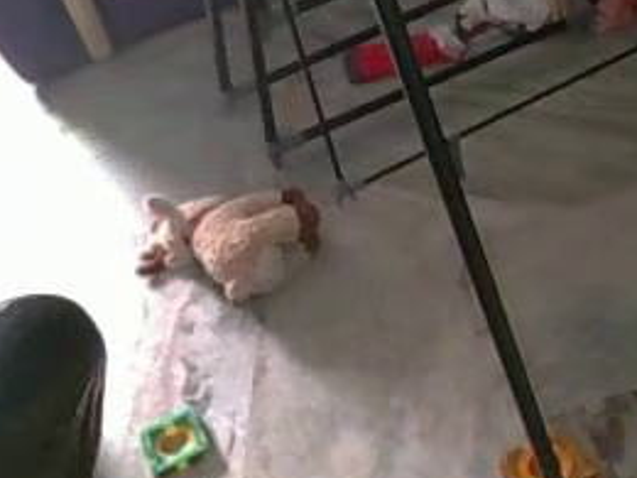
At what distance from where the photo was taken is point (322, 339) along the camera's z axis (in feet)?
3.969

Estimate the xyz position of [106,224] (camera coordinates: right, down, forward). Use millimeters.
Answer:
(-313, -20, 1505)

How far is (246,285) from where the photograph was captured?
1.264 metres

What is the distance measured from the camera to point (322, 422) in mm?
1108

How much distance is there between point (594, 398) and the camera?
104.4 cm

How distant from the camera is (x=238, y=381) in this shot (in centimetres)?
119.1

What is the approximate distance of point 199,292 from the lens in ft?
4.370

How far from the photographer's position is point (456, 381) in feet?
3.625

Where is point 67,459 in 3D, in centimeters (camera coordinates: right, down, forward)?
(-2.2, 2.0, 9.0)

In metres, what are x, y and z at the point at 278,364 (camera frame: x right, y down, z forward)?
(-0.047, 0.151, 1.195)

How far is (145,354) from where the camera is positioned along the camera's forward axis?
1.270 metres

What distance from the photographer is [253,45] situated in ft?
4.133
